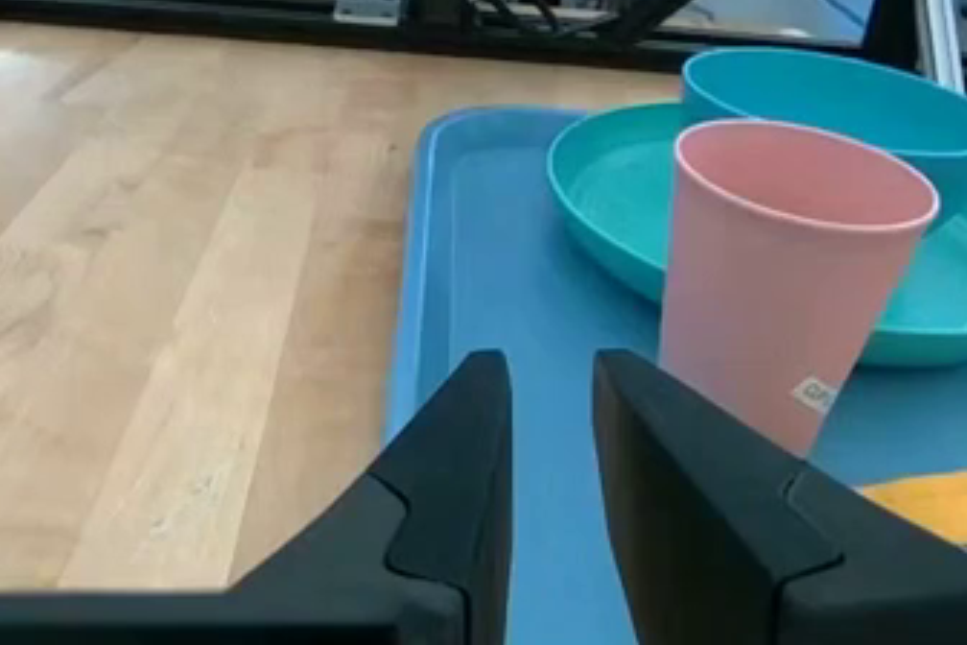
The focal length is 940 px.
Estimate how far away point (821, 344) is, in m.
0.293
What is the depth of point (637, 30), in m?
0.775
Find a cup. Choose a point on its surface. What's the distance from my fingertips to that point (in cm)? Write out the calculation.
Where the fingertips would meet: at (542, 379), depth ≈ 11.0 cm
Cup: at (847, 197), depth ≈ 32.5 cm
Forward = object depth - fingertip depth = 32.5 - 11.0 = 21.5 cm
Right of the fingertips ≈ 12.7 cm
Down from the fingertips ≈ -2.6 cm
Total distance = √(forward² + right² + down²) = √(21.5² + 12.7² + (-2.6)²) = 25.1 cm
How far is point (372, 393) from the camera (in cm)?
36.6
